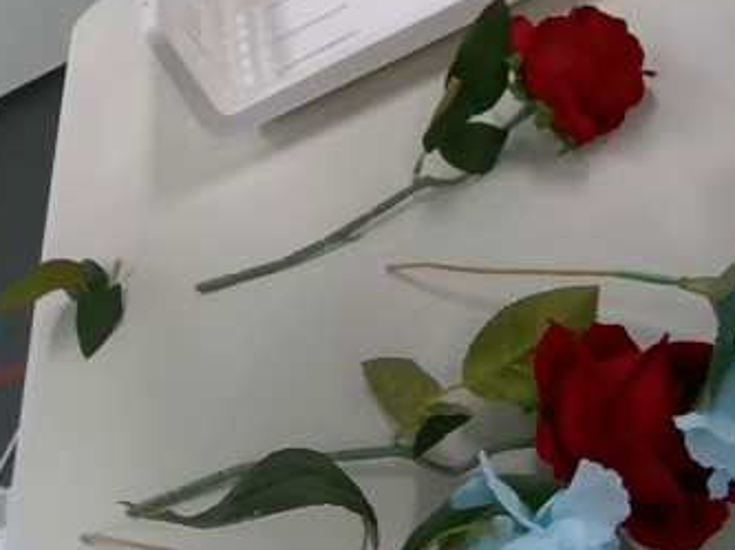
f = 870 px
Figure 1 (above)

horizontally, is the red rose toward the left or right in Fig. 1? right
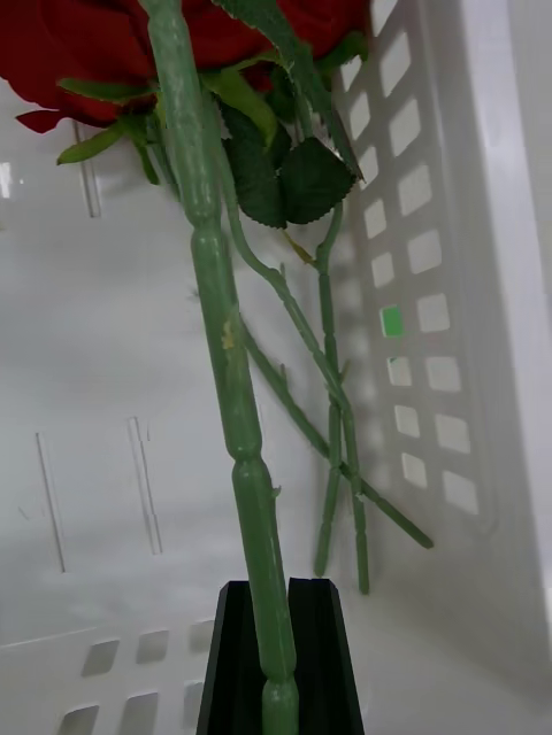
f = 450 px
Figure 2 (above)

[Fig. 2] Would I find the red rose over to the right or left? left
